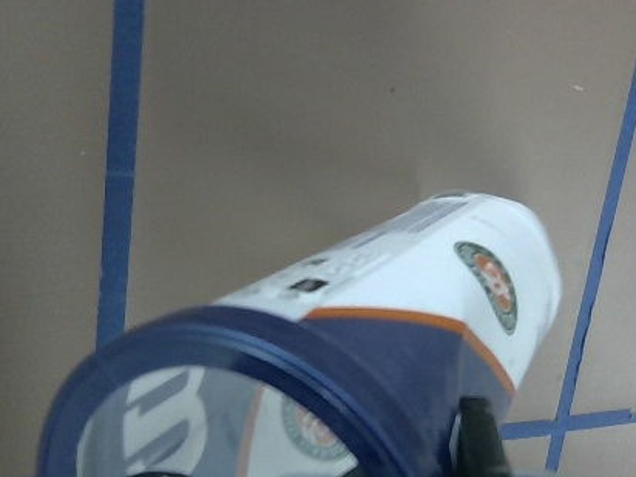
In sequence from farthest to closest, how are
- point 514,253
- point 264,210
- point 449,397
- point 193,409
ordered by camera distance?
point 264,210 > point 514,253 > point 193,409 > point 449,397

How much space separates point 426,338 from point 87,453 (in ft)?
0.253

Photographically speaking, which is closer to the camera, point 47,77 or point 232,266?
point 47,77

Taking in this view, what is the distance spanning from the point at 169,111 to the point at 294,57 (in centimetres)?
5.2

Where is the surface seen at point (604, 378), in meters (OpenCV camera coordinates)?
(0.162, 0.080, 0.394)

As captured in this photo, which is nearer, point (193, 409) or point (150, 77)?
point (193, 409)

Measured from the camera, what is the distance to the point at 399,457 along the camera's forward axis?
121mm

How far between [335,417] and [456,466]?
3.0 centimetres

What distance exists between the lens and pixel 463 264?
7.92 inches

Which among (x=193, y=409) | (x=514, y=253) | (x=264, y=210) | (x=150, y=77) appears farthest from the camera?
(x=264, y=210)

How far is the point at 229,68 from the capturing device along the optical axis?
273 millimetres

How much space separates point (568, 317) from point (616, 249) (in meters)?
0.045

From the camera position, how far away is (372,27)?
0.951ft

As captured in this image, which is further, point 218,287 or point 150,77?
point 218,287

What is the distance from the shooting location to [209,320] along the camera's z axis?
0.135 metres

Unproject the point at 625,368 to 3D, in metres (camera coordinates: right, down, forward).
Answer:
(0.177, 0.075, 0.398)

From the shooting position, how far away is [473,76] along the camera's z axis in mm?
313

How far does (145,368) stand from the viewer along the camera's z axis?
141mm

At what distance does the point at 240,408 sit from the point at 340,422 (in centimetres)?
7.3

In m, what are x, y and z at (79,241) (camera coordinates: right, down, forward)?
(-0.085, 0.001, 0.269)

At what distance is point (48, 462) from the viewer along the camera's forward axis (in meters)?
0.156

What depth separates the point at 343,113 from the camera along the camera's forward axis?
294 mm

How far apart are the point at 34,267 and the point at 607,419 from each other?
31.5cm
